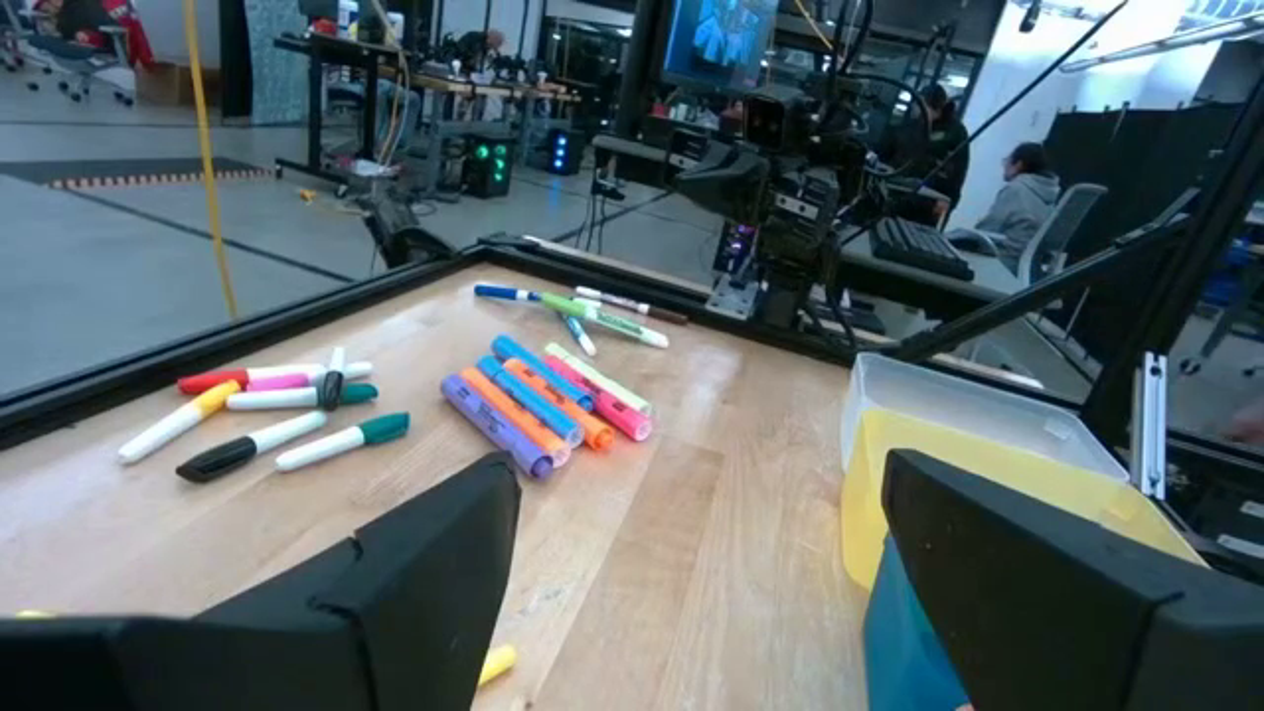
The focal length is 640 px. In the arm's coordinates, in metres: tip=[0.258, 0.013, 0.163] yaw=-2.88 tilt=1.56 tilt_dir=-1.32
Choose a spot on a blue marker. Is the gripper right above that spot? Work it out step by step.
Blue marker: pixel (542, 407)
Going straight down, the gripper lands: below the picture
Gap right in the picture ≈ -0.045 m
Gap up in the picture ≈ 0.311 m
Picture right, in the arm's axes = (cos(yaw), sin(yaw)) = (cos(-2.88), sin(-2.88)) = (-0.966, -0.259)
Picture up, in the arm's axes = (-sin(yaw), cos(yaw)) = (0.259, -0.966)
Move = gap right * picture right + gap up * picture up = -0.045 * (-0.966, -0.259) + 0.311 * (0.259, -0.966) = (0.124, -0.289) m
Target = tip + move = (0.258, 0.013) + (0.124, -0.289) = (0.382, -0.276) m
Distance to move = sqrt(0.124^2 + (-0.289)^2) = 0.314 m
Lined up (within 0.02 m)? 0.314 >= 0.02, so no
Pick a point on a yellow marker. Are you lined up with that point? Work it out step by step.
Yellow marker: pixel (194, 411)
Going straight down, the gripper lands: below the picture
Gap right in the picture ≈ -0.244 m
Gap up in the picture ≈ 0.246 m
Picture right, in the arm's axes = (cos(yaw), sin(yaw)) = (cos(-2.88), sin(-2.88)) = (-0.966, -0.259)
Picture up, in the arm's axes = (-sin(yaw), cos(yaw)) = (0.259, -0.966)
Move = gap right * picture right + gap up * picture up = -0.244 * (-0.966, -0.259) + 0.246 * (0.259, -0.966) = (0.299, -0.174) m
Target = tip + move = (0.258, 0.013) + (0.299, -0.174) = (0.557, -0.161) m
Distance to move = sqrt(0.299^2 + (-0.174)^2) = 0.346 m
Lined up (within 0.02 m)? 0.346 >= 0.02, so no
